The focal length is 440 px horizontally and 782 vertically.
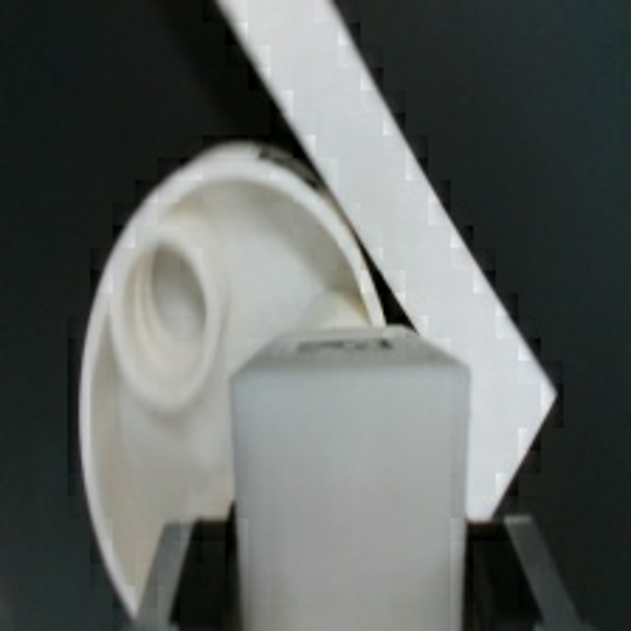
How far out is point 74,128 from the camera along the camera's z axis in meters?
0.154

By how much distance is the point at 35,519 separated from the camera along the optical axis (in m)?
0.177

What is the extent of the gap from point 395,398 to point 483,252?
0.335 ft

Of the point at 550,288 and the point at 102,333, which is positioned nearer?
the point at 102,333

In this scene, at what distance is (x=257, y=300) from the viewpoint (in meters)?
0.157

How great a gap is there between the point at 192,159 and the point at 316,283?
0.164 ft

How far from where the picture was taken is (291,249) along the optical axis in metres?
0.153

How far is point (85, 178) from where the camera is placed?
0.157 metres

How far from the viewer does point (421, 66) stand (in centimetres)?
15.3

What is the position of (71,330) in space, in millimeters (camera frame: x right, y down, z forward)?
(-92, 4, 165)

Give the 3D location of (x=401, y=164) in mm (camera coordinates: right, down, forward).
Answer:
(23, -24, 128)

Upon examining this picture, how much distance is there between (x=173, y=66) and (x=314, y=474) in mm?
110

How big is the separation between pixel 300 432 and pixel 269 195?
8.0 centimetres

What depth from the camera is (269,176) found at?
0.130 m

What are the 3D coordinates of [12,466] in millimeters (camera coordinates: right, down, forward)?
(-119, 34, 173)

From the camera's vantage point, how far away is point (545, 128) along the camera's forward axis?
0.157 meters

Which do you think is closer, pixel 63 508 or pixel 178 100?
pixel 178 100

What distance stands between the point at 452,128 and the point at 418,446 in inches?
3.90

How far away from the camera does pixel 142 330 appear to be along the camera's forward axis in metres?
0.155

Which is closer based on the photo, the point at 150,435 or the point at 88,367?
the point at 88,367

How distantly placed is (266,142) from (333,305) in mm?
40
